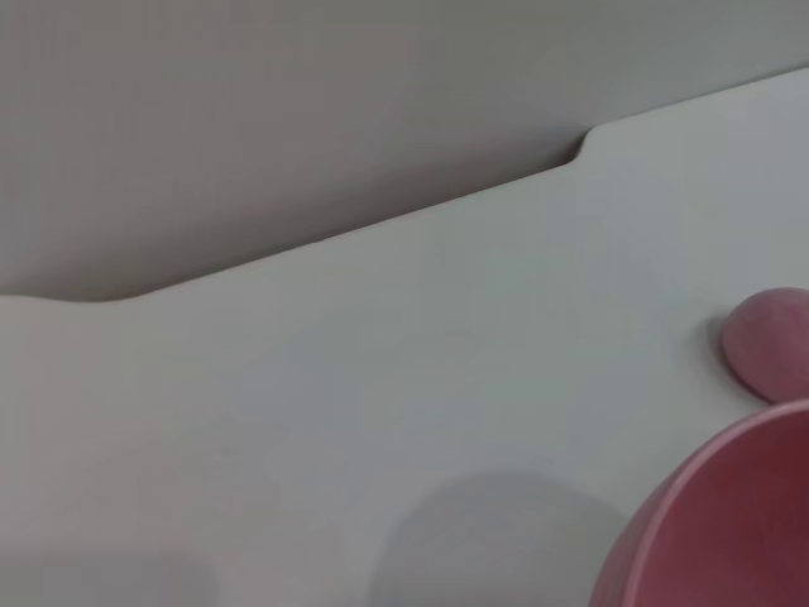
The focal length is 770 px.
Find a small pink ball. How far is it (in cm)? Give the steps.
Location: (765, 334)
Edge pixels: (765, 291), (765, 397)
Apparent size = 397 - 291 = 106 px
Real size ≈ 5.5 cm
Distance = focal length * real size / apparent size = 770 * 5.5 / 106 = 40.0 cm
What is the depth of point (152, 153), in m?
0.322
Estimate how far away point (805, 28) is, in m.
0.650
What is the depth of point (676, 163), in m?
0.537
